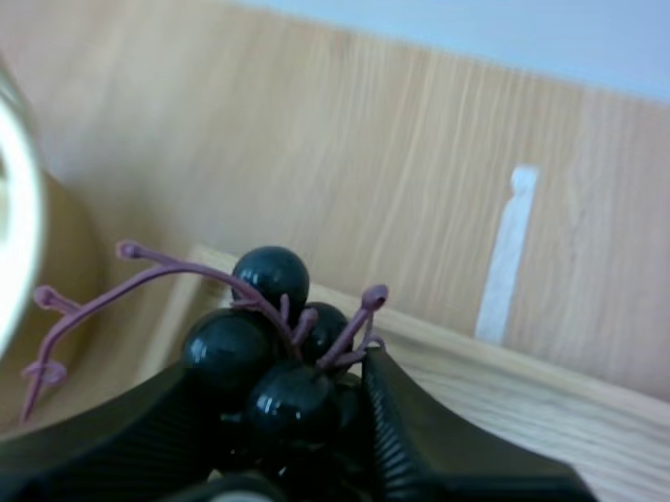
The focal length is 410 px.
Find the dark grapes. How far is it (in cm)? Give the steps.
Pixel: (274, 274)
Edge pixels: (247, 252), (307, 297)
Size in pixels = √((307 - 247)² + (297 - 252)²) = 75 px
Actual size ≈ 2.1 cm
Depth = focal length × actual size / size in pixels = 410 × 2.1 / 75 = 11.5 cm
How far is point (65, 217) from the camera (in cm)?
18.9
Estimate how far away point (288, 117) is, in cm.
21.3
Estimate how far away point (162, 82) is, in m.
0.223
